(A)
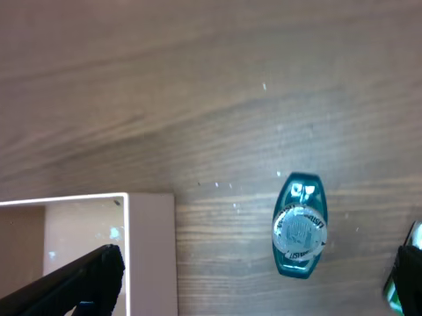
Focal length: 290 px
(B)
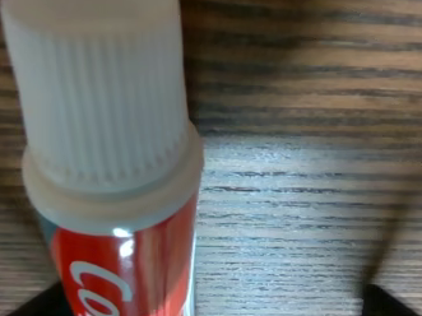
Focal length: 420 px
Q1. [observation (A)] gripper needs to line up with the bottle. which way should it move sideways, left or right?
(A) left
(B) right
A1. B

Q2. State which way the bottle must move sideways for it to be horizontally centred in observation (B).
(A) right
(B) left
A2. A

